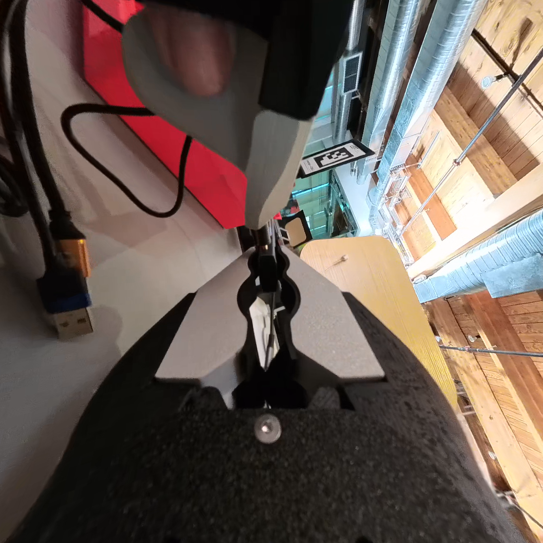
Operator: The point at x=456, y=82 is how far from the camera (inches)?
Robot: about 119.1in
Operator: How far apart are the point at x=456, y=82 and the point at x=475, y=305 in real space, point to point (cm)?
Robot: about 312.2cm
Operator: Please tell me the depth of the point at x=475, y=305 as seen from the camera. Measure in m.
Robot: about 3.461m
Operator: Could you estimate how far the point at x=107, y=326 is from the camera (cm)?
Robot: about 12.5cm
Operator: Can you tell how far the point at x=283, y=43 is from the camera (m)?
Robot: about 0.051m
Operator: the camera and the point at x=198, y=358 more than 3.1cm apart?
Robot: yep
